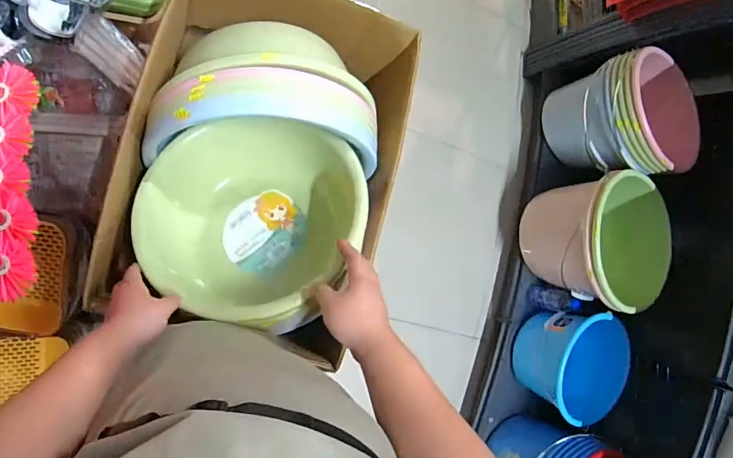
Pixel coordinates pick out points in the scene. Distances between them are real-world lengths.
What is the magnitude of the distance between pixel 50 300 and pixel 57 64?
21.86 inches

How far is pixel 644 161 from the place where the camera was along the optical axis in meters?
1.299

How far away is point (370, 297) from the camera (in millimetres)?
575

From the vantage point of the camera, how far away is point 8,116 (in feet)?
1.817

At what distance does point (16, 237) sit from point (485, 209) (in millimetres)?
1510

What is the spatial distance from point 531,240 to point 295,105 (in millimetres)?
1079

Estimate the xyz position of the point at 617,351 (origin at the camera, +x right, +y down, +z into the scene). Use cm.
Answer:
(84.2, 34.9, 143.4)

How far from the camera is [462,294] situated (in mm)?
1729

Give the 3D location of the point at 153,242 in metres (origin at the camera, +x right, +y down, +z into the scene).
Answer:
(-0.302, 0.014, 0.659)

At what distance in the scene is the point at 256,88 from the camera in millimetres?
624

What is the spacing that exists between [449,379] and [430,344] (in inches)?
6.70

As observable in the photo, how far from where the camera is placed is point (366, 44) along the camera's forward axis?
801 mm

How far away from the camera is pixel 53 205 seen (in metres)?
0.910

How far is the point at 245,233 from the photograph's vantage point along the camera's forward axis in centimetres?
78.6

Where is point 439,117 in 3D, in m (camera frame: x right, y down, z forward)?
(0.261, -0.388, 1.666)

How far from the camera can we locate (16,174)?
572mm

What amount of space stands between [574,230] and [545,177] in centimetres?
42.9
